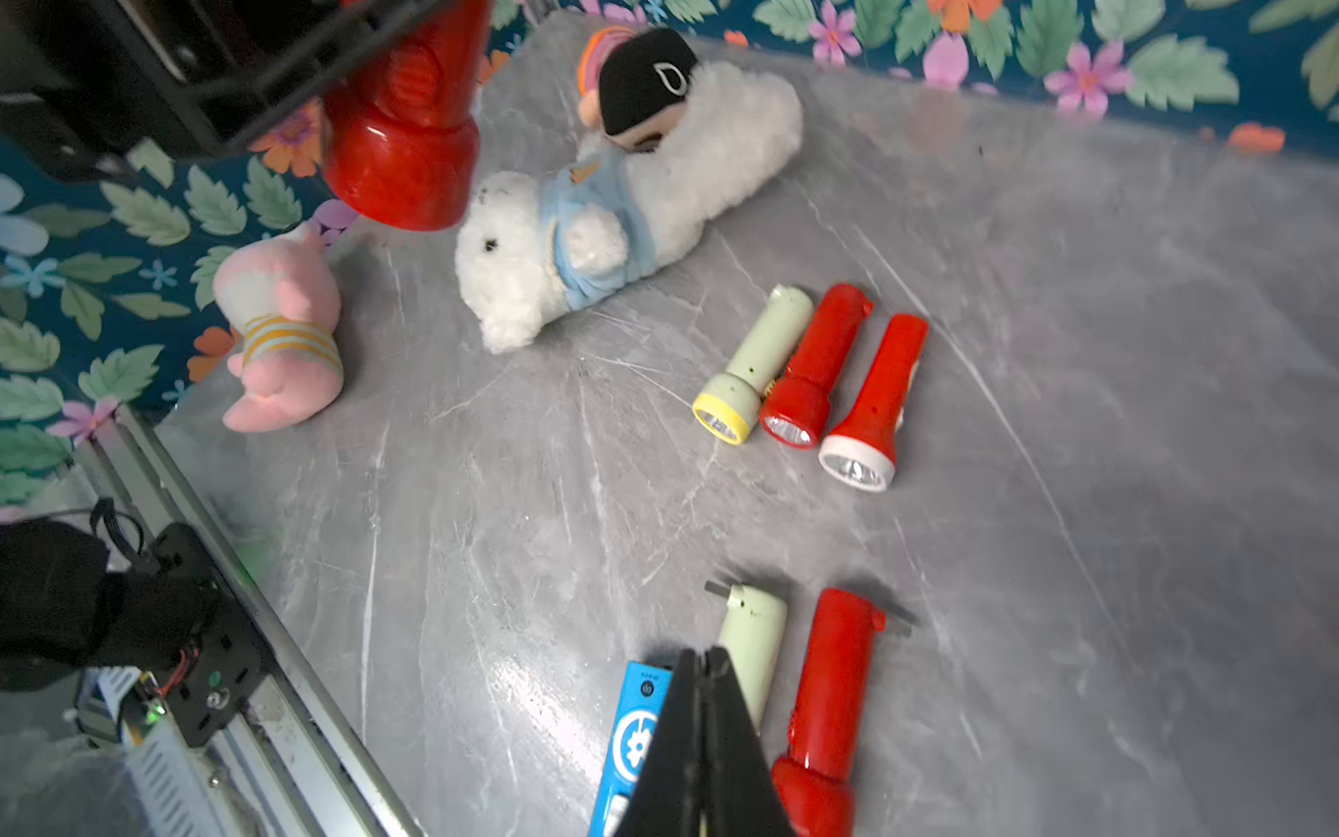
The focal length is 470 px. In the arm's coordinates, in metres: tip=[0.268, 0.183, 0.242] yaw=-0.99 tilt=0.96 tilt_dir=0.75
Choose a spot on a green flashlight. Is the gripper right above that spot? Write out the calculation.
Green flashlight: at (754, 646)
Where the gripper would land: (774, 672)
Offset right in the image: about -0.010 m
Offset up in the image: about 0.012 m
Image right, in the arm's axes = (cos(yaw), sin(yaw)) = (cos(-0.99), sin(-0.99)) = (0.549, -0.836)
Image up, in the arm's axes = (-sin(yaw), cos(yaw)) = (0.836, 0.549)
Move = offset right * image right + offset up * image up = -0.010 * (0.549, -0.836) + 0.012 * (0.836, 0.549) = (0.005, 0.015) m
Target = tip + move = (0.268, 0.183) + (0.005, 0.015) = (0.273, 0.198) m
Distance to move = sqrt(0.005^2 + 0.015^2) = 0.016 m
Lined up (within 0.02 m)? 0.016 < 0.02, so yes
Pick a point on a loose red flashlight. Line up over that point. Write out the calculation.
Loose red flashlight: at (835, 688)
Where the gripper would land: (774, 672)
Offset right in the image: about 0.033 m
Offset up in the image: about -0.006 m
Image right, in the arm's axes = (cos(yaw), sin(yaw)) = (cos(-0.99), sin(-0.99)) = (0.549, -0.836)
Image up, in the arm's axes = (-sin(yaw), cos(yaw)) = (0.836, 0.549)
Move = offset right * image right + offset up * image up = 0.033 * (0.549, -0.836) + (-0.006) * (0.836, 0.549) = (0.013, -0.031) m
Target = tip + move = (0.268, 0.183) + (0.013, -0.031) = (0.281, 0.152) m
Distance to move = sqrt(0.013^2 + (-0.031)^2) = 0.034 m
Already lined up (within 0.02 m)? 0.034 >= 0.02, so no
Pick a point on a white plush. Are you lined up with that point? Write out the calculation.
White plush: at (580, 238)
Where the gripper would land: (774, 672)
Offset right in the image: about -0.103 m
Offset up in the image: about 0.237 m
Image right, in the arm's axes = (cos(yaw), sin(yaw)) = (cos(-0.99), sin(-0.99)) = (0.549, -0.836)
Image up, in the arm's axes = (-sin(yaw), cos(yaw)) = (0.836, 0.549)
Move = offset right * image right + offset up * image up = -0.103 * (0.549, -0.836) + 0.237 * (0.836, 0.549) = (0.142, 0.216) m
Target = tip + move = (0.268, 0.183) + (0.142, 0.216) = (0.410, 0.399) m
Distance to move = sqrt(0.142^2 + 0.216^2) = 0.258 m
Lined up (within 0.02 m)? 0.258 >= 0.02, so no
